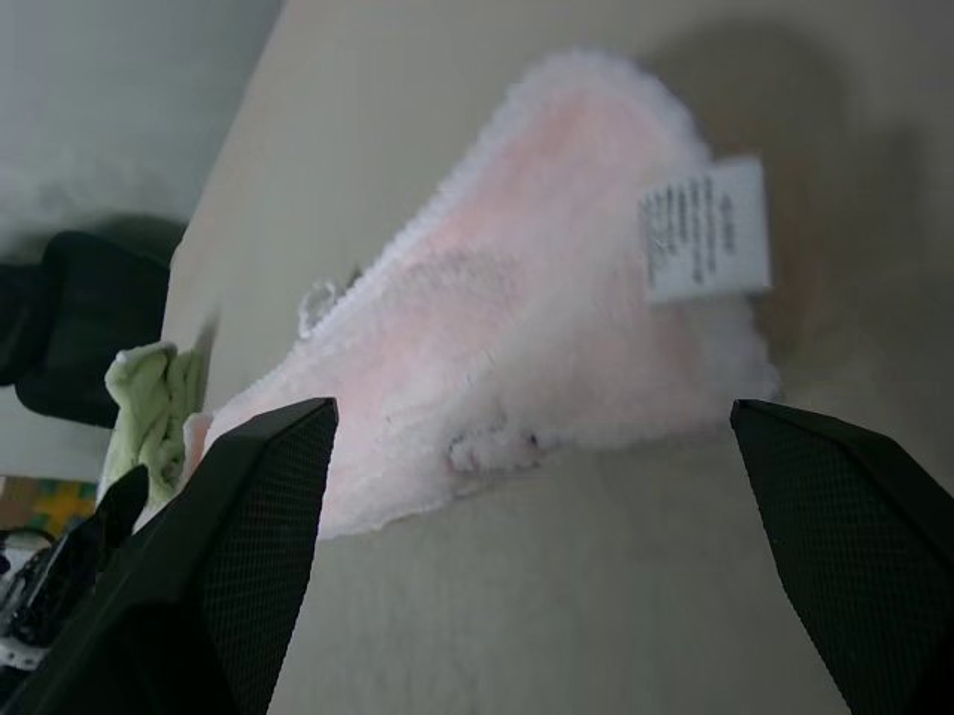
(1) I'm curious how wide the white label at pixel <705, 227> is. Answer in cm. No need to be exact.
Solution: 2 cm
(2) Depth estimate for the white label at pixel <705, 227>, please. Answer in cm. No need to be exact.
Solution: 10 cm
